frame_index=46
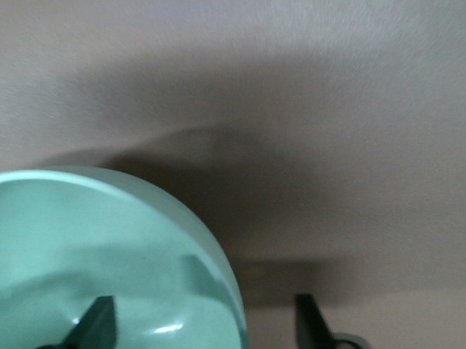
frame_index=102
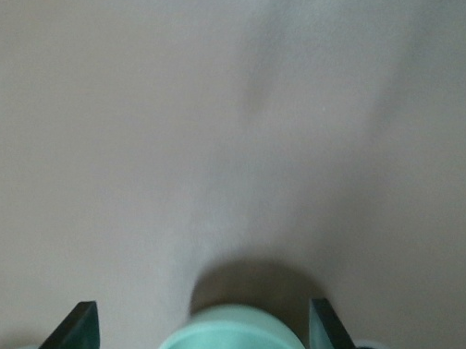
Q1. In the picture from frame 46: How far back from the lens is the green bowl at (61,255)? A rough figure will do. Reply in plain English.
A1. Its depth is about 182 mm.

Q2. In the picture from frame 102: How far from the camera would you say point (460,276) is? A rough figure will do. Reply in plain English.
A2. It's roughly 266 mm from the lens.

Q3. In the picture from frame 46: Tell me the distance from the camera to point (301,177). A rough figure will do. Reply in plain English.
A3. The camera is 163 mm from point (301,177).

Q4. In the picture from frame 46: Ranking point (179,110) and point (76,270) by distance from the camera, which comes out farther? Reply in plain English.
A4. Point (76,270) is the more distant one.

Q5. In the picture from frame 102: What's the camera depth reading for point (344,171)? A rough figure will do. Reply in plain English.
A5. 262 mm, roughly.

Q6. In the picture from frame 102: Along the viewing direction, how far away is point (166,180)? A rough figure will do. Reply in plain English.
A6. That's 290 mm.

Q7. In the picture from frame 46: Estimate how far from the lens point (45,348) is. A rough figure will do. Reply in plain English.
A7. Approximately 109 mm.

